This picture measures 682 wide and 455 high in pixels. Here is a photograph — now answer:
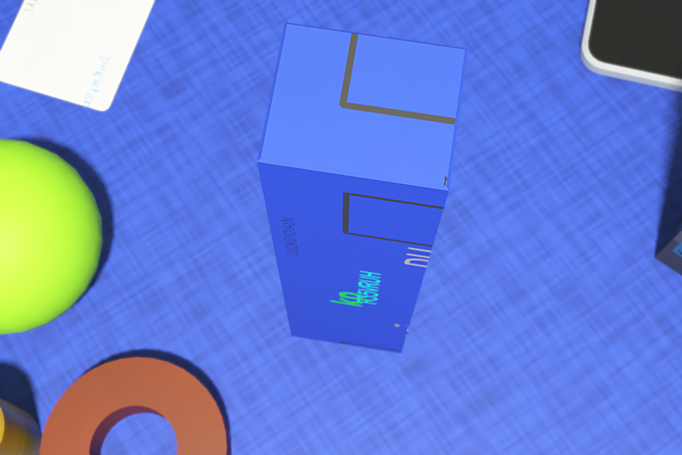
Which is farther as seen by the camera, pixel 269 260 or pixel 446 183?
pixel 269 260

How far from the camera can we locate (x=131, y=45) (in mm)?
451

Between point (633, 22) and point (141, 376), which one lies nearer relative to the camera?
point (141, 376)

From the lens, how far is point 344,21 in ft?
1.495

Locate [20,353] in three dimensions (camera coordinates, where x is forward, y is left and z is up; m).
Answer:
(0.409, 0.126, -0.050)

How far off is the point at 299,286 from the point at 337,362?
3.19 inches

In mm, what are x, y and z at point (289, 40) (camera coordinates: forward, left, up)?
(245, 12, 44)

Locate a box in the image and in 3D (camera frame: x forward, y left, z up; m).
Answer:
(357, 177), at (0.235, -0.004, 0.011)

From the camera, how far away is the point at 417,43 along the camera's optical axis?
24.4 cm

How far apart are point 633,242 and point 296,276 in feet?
0.548

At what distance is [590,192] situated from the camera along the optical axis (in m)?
0.431

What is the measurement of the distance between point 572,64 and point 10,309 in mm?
252

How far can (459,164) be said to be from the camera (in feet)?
1.427

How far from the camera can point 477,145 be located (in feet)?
1.436

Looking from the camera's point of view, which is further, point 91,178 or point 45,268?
point 91,178

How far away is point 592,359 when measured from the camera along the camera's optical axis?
1.343 ft

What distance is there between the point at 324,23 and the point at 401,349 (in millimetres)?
150

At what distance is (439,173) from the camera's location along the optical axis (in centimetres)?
23.4
